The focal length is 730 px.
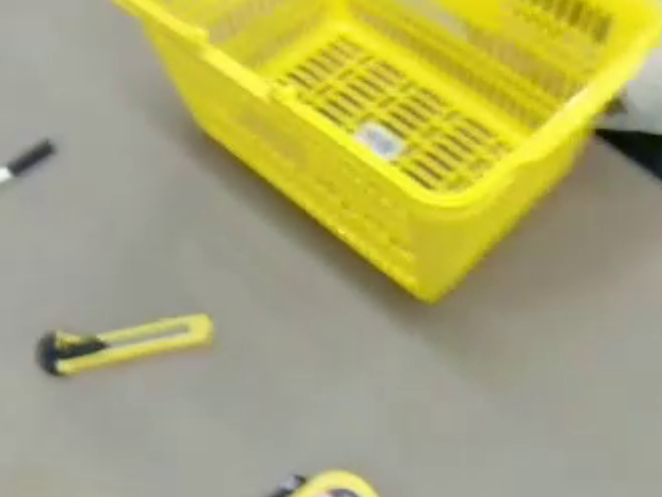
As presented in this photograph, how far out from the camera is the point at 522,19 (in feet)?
1.833

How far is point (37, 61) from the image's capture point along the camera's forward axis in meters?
0.746

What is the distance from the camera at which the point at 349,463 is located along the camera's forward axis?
1.632ft

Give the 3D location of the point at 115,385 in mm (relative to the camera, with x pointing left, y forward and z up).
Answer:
(169, 544, -102)

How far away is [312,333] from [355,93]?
243 millimetres

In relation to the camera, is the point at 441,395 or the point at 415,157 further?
the point at 415,157

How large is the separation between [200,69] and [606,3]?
11.65 inches

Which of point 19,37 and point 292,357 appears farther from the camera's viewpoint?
point 19,37

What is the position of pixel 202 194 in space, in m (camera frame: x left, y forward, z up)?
(0.112, 0.630, 0.049)

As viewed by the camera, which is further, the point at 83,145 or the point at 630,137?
the point at 630,137

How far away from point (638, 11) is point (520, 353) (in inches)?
10.56

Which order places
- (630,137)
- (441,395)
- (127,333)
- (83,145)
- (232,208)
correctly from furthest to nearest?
1. (630,137)
2. (83,145)
3. (232,208)
4. (127,333)
5. (441,395)

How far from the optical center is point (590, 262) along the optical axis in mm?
568

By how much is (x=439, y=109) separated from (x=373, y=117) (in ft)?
0.201

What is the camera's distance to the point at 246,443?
512 millimetres

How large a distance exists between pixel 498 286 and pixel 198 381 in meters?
0.244

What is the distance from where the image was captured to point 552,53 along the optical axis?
55.4 centimetres

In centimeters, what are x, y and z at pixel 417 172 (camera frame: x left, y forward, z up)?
(-7.3, 62.0, 6.6)

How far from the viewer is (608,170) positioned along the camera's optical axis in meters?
0.615

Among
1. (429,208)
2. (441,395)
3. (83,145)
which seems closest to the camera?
(429,208)

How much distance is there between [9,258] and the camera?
61.5 centimetres

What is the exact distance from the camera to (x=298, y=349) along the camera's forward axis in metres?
0.548

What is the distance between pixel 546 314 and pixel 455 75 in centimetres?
24.5
